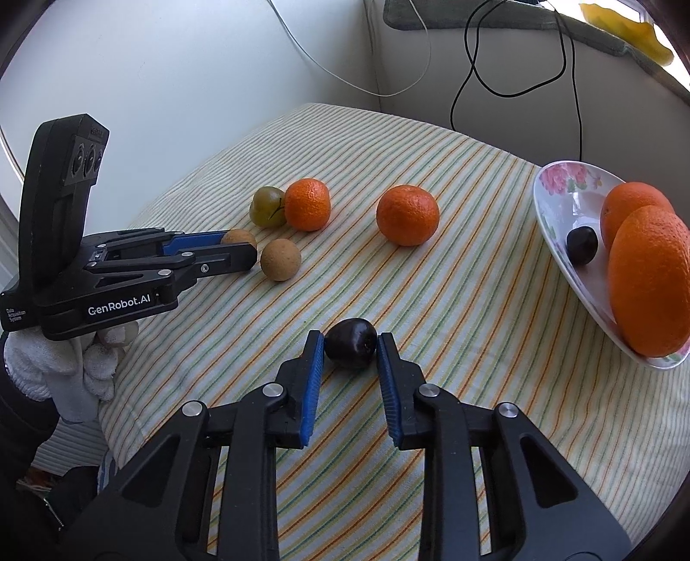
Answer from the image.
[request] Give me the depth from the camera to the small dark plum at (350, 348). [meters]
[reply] Maybe 0.111 meters.
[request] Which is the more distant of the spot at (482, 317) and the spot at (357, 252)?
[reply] Looks like the spot at (357, 252).
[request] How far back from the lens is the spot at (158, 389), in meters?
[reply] 0.125 meters from the camera.
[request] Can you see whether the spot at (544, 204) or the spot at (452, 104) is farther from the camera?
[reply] The spot at (452, 104) sits farther back.
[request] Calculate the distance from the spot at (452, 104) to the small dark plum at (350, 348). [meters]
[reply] ~0.475 meters
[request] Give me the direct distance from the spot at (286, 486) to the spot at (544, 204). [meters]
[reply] Somewhere around 0.213 meters.
